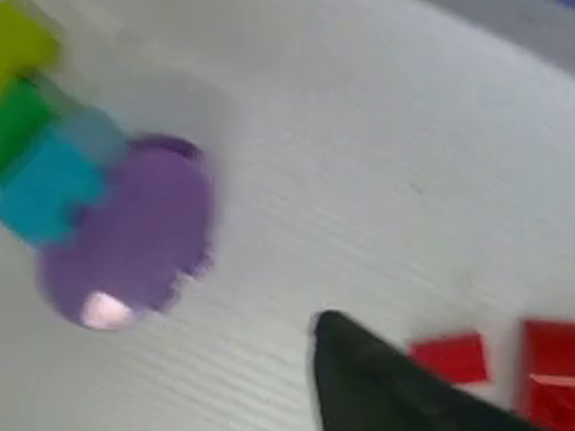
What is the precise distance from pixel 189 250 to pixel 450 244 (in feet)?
0.309

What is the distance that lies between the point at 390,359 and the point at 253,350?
19.5 centimetres

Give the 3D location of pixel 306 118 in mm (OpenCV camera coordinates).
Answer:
(5, -33, 299)

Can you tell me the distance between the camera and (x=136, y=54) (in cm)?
29.5

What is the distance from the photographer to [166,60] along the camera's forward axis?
0.968 ft

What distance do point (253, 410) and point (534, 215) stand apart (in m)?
0.116

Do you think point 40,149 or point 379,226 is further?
point 379,226

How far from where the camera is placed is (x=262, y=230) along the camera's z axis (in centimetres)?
30.6

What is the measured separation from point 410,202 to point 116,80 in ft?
0.352

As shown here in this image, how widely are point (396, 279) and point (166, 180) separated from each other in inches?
3.72

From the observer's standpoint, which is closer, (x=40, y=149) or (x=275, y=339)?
(x=40, y=149)

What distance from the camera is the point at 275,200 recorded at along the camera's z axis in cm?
30.3

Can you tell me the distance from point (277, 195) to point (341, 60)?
4.9 cm

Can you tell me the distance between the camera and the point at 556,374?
29.5 cm

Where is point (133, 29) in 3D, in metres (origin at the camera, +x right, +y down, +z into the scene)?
(-0.052, -0.063, 0.293)

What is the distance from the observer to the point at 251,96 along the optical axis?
29.7 cm

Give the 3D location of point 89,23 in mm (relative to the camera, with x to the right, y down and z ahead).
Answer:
(-68, -66, 293)

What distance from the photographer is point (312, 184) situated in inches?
11.91

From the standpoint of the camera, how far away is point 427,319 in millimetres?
310

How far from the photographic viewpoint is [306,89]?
297mm
